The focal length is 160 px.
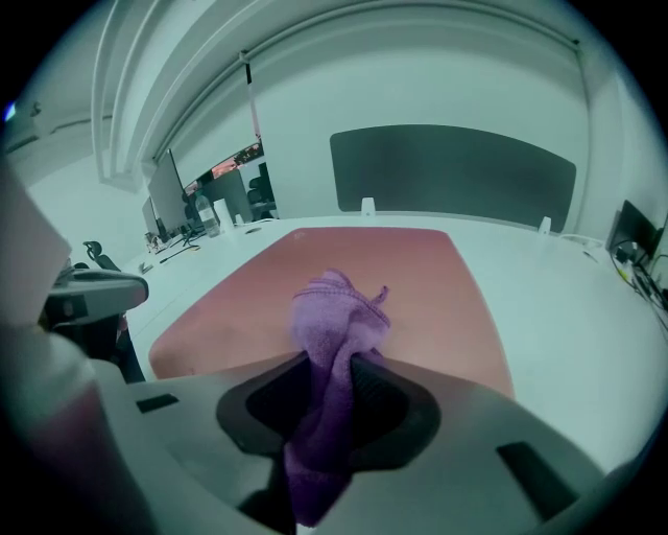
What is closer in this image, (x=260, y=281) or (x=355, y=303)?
(x=355, y=303)

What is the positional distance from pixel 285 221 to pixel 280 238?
220 millimetres

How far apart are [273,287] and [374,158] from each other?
0.413 m

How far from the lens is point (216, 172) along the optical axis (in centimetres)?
88.6

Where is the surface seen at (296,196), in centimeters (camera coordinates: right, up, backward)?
(-20.0, 41.4, -80.0)

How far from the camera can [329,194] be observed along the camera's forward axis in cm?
73.7

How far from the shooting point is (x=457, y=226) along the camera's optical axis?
330mm

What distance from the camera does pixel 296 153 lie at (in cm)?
66.2

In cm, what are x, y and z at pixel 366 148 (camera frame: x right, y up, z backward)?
(8.9, 33.5, -35.8)

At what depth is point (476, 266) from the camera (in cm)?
19.3

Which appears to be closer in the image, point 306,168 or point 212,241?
point 212,241

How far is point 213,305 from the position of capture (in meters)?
0.203

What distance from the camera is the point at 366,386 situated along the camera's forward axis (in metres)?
0.076

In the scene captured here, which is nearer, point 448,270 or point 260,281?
point 448,270

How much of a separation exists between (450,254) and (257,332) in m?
0.304

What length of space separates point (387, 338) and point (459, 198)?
0.449m

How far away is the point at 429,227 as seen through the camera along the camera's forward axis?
34.2 centimetres

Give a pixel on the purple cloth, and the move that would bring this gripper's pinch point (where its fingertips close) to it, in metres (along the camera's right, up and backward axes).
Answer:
[334,315], offset (0.008, 0.025, 0.004)
